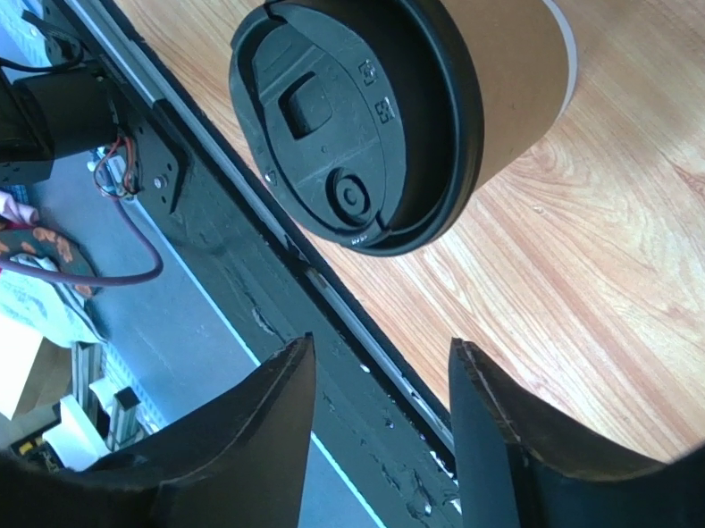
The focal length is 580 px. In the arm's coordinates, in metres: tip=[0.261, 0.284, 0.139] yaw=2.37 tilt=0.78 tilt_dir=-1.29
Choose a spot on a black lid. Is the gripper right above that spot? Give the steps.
Black lid: pixel (355, 88)
Where the gripper would land: (588, 204)
Offset right in the picture ≈ -0.027 m
Offset up in the picture ≈ 0.058 m
Picture right, in the arm's axes = (cos(yaw), sin(yaw)) = (cos(2.37), sin(2.37)) = (-0.717, 0.697)
Picture up, in the arm's axes = (-sin(yaw), cos(yaw)) = (-0.697, -0.717)
Move = offset right × picture right + offset up × picture up = -0.027 × (-0.717, 0.697) + 0.058 × (-0.697, -0.717) = (-0.021, -0.060) m
Goal = tip + move = (0.261, 0.284) + (-0.021, -0.060) = (0.240, 0.224) m
Distance to move = √((-0.021)² + (-0.060)²) = 0.064 m
Lined up (within 0.02 m)? 0.064 ≥ 0.02, so no
